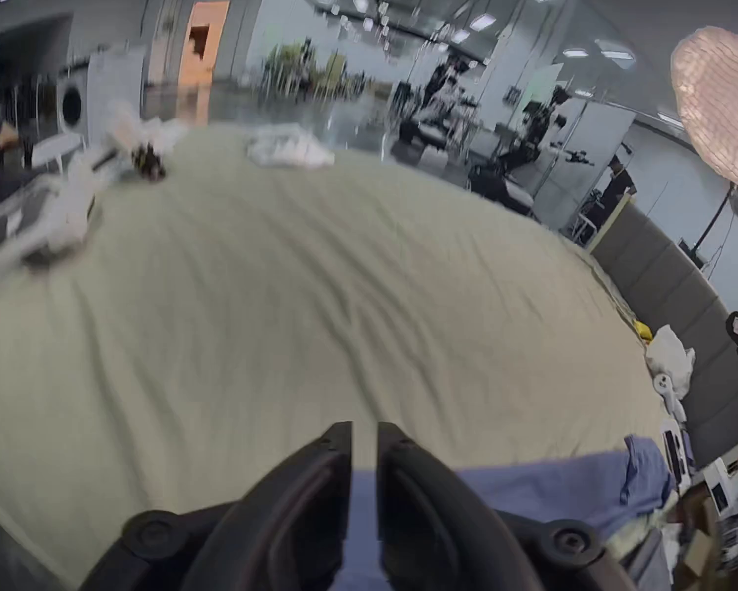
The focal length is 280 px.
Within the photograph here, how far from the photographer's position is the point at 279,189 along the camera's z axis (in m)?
0.520

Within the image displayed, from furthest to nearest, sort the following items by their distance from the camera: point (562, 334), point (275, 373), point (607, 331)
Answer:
1. point (607, 331)
2. point (562, 334)
3. point (275, 373)

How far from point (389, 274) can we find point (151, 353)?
0.332m

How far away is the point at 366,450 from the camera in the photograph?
0.224m

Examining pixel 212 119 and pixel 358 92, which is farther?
pixel 358 92

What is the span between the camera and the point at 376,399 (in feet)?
0.871

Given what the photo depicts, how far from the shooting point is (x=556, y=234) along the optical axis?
1.067 metres

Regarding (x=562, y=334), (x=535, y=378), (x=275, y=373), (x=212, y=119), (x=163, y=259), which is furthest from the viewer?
(x=212, y=119)

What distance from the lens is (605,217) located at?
283.7 centimetres

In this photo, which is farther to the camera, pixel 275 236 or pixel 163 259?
pixel 275 236

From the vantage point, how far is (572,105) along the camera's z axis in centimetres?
241.0

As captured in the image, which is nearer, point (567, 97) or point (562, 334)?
point (562, 334)

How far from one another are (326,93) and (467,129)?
348.9cm

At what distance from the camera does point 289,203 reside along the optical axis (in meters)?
0.492

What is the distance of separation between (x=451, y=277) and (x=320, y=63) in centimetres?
657.4

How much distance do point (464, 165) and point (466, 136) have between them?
0.469 metres

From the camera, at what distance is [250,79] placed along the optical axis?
14.243 feet

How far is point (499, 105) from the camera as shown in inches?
165.00

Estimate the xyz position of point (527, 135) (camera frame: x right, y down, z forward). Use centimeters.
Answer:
(153.2, -157.7, 216.1)

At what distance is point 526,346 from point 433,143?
376.7cm

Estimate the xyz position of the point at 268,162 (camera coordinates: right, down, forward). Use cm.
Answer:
(-24.3, -32.7, 60.8)

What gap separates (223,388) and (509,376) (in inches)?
13.89

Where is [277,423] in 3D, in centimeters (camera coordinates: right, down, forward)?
(-7.9, 11.0, 21.8)
